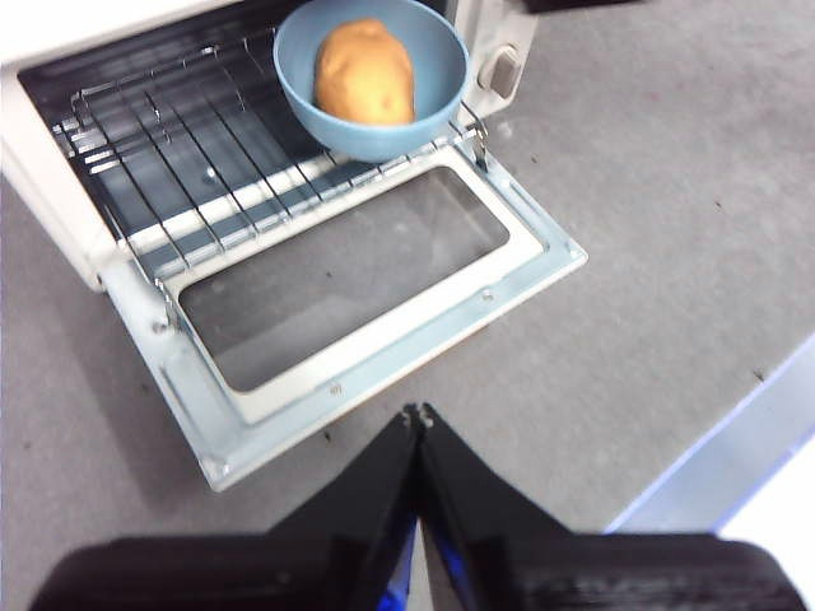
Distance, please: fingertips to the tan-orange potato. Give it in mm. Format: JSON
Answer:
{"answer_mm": 285}
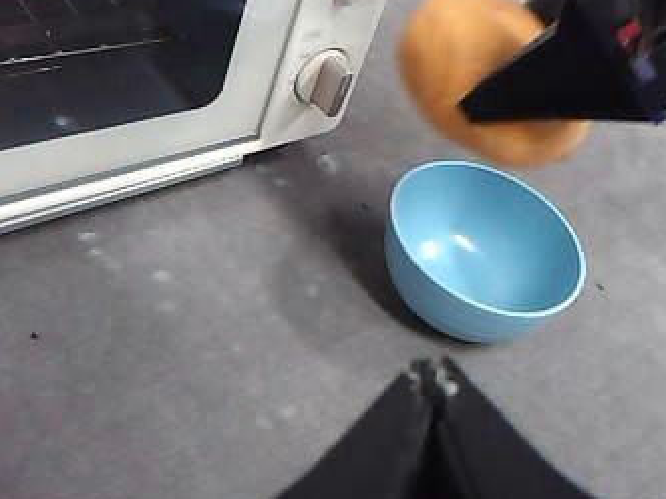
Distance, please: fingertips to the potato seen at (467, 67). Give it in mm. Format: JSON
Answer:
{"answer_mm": 324}
